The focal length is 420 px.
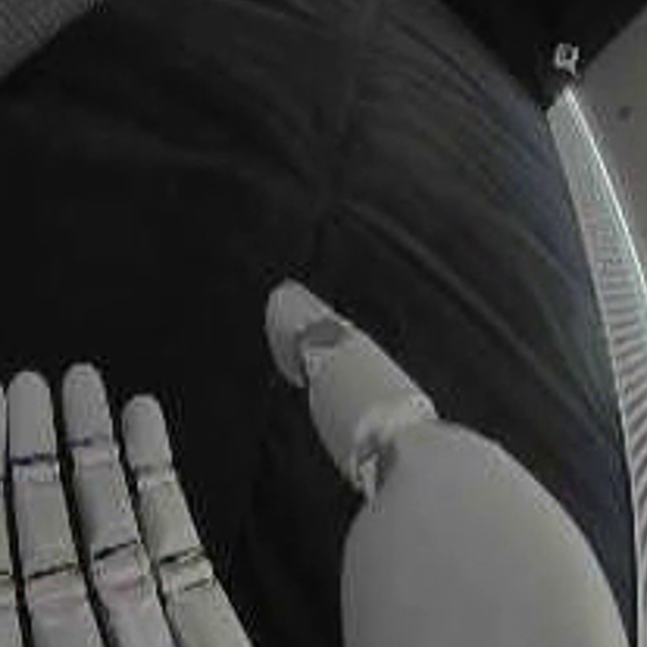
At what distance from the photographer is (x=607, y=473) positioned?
1.269 metres

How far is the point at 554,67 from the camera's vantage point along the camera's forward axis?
2373 mm

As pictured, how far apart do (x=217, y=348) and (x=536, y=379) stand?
964 mm

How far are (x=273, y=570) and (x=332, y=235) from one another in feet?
1.902

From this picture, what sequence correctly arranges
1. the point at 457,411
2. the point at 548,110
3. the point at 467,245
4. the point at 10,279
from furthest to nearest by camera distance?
the point at 548,110 → the point at 467,245 → the point at 457,411 → the point at 10,279

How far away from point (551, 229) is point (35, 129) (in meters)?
1.834

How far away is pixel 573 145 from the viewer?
7.358 feet

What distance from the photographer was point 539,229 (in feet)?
5.341

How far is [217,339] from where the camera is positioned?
676mm

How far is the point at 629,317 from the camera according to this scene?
162.1cm

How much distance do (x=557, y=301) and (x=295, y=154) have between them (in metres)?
1.085

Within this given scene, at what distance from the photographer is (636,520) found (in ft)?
4.175

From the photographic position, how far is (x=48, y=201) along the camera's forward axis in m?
0.605

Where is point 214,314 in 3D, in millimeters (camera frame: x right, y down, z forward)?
(-181, -16, 692)

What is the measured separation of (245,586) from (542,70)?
9.516ft

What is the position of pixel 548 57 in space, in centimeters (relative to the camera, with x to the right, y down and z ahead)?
(140.0, -137.9, 235.0)

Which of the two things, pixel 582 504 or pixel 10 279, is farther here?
pixel 582 504

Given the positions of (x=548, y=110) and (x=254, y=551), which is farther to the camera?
(x=548, y=110)

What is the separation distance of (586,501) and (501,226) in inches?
30.38

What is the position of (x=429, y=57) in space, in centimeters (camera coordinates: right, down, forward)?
(45.6, -91.3, 169.7)

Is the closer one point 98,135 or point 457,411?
point 98,135

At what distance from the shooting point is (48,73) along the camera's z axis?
71.1cm

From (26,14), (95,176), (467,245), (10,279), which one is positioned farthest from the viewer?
(467,245)
